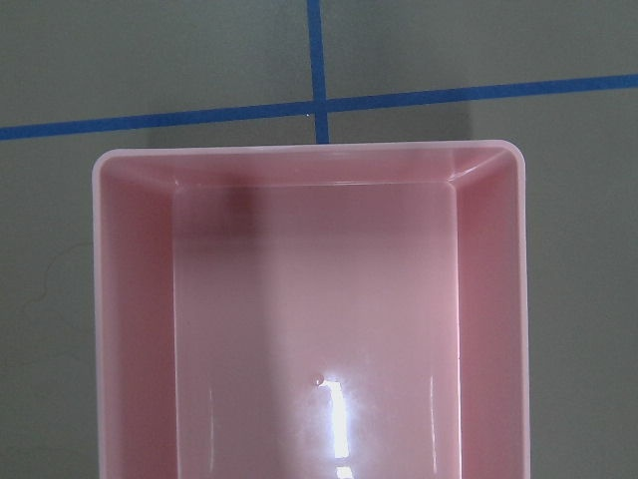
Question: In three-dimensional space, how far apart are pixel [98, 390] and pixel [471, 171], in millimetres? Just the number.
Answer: 272

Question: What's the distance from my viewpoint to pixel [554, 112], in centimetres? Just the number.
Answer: 35.9

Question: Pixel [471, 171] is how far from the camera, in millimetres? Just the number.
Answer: 315

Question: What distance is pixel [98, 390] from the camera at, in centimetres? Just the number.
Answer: 26.7

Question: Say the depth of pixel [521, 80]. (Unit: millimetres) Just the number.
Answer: 360

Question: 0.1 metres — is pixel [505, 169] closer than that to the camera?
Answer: no

